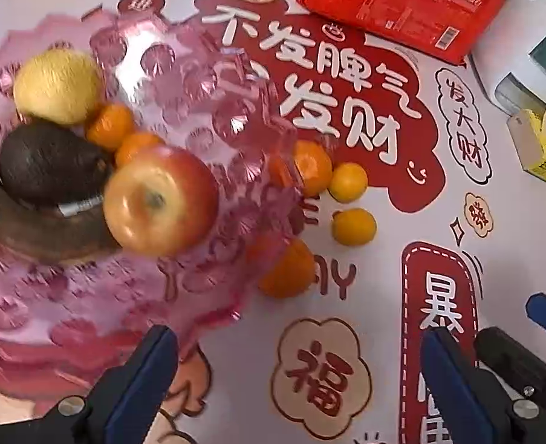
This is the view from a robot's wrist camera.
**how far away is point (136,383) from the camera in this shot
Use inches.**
3.3 in

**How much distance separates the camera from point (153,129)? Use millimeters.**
285 mm

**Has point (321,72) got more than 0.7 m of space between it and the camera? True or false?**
False

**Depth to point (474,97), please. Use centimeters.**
51.1 cm

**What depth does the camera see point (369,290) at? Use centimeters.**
29.9 cm

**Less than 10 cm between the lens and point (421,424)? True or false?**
False

